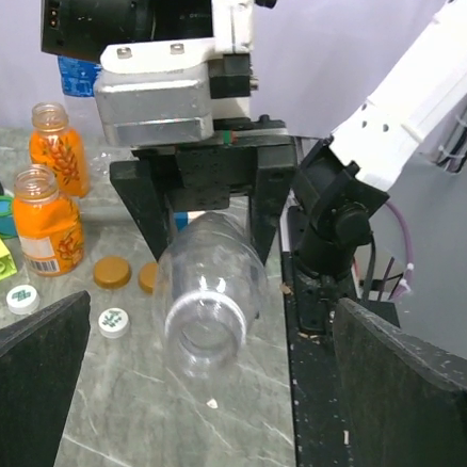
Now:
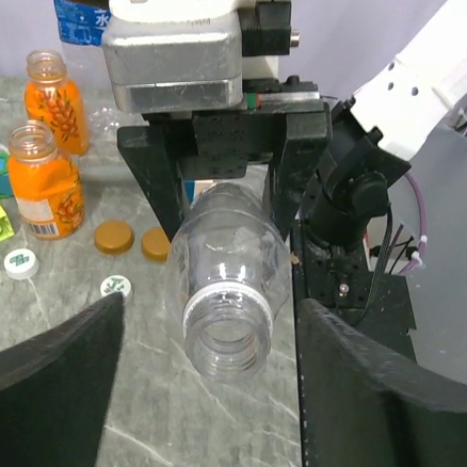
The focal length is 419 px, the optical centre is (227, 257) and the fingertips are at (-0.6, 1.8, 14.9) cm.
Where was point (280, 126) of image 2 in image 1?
[253, 158]
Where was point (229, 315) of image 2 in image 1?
[205, 318]
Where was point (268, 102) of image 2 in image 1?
[241, 138]
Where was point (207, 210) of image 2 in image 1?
[189, 233]
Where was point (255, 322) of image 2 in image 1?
[229, 326]
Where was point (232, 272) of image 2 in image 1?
[211, 284]
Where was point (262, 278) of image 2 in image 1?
[239, 291]
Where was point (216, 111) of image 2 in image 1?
[196, 146]
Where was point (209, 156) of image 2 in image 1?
[194, 188]
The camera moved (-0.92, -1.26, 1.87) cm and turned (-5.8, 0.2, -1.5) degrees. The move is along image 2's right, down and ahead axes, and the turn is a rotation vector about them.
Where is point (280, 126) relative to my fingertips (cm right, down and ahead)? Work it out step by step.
Match in image 1: (253, 158)
Lens distortion: small
Without the rotation = (253, 158) rotated by (5.8, -0.2, 1.5) degrees = (256, 113)
Shift in x = 256 - 280 = -24 px
Pixels from centre = 256 - 227 = 29 px
Depth = (focal length · move right - pixels from centre · move ahead) / shift = (419 · (-0.92) - 29 · 1.87) / (-24) = (-385.48 - 54.23) / (-24) = -439.71 / (-24) = 18.3 cm
Right of the camera = (x - centre x) · depth / focal length = (280 - 227) · 18.3 / 419 = 2.3 cm
Down from the camera = (y - centre y) · depth / focal length = (126 - 257) · 18.3 / 419 = -5.7 cm
Offset = (right, down, depth) - fingertips = (2.3, -5.7, 18.3) - (-0.6, 1.8, 14.9) = (2.9, -7.5, 3.4) cm
Between the fingers? no
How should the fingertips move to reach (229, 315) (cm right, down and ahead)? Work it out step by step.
Match in image 1: (205, 318)
Lens distortion: small
Without the rotation = (205, 318) rotated by (5.8, -0.2, 1.5) degrees = (203, 275)
Shift in y = 275 - 315 = -40 px
Pixels from centre = 275 - 257 = 18 px
Depth = (focal length · move down - pixels from centre · move ahead) / shift = (419 · (-1.26) - 18 · 1.87) / (-40) = (-527.94 - 33.66) / (-40) = -561.6 / (-40) = 14.0 cm
Right of the camera = (x - centre x) · depth / focal length = (229 - 227) · 14.0 / 419 = 0.1 cm
Down from the camera = (y - centre y) · depth / focal length = (315 - 257) · 14.0 / 419 = 1.9 cm
Offset = (right, down, depth) - fingertips = (0.1, 1.9, 14.0) - (-0.6, 1.8, 14.9) = (0.7, 0.1, -0.9) cm
Between the fingers? yes
